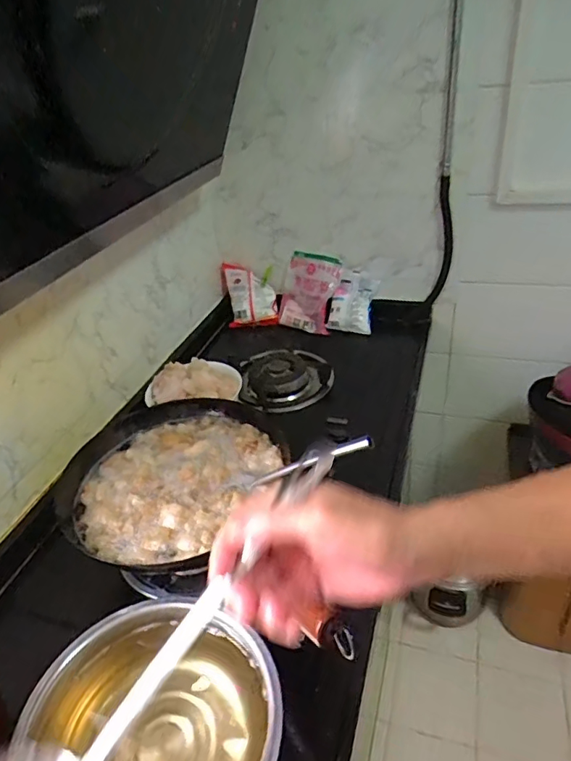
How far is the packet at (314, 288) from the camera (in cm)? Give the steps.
Edge pixels: (319, 254), (301, 330)
Actual size ≈ 21.5 cm
Size in pixels = sqrt((319 - 301)^2 + (330 - 254)^2) = 78 px
Focal length ≈ 510 px
Depth = focal length * actual size / size in pixels = 510 * 21.5 / 78 = 140.6 cm
